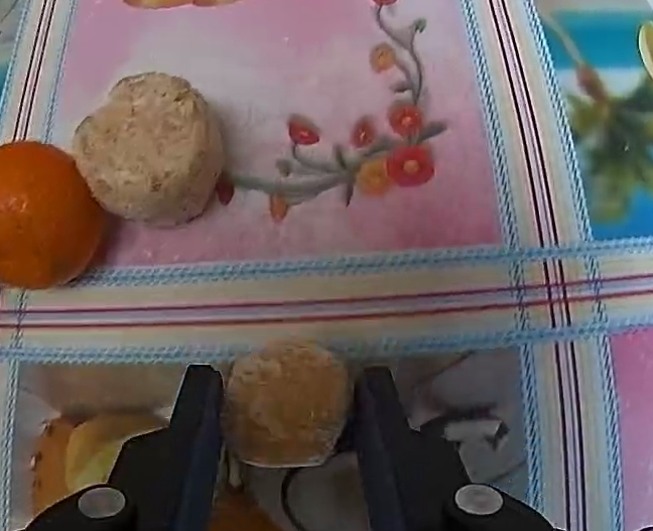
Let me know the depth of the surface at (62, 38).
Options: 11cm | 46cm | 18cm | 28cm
18cm
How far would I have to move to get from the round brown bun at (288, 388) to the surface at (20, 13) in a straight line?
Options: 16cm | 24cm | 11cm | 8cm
16cm
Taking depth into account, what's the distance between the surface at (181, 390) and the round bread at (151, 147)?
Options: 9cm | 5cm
5cm
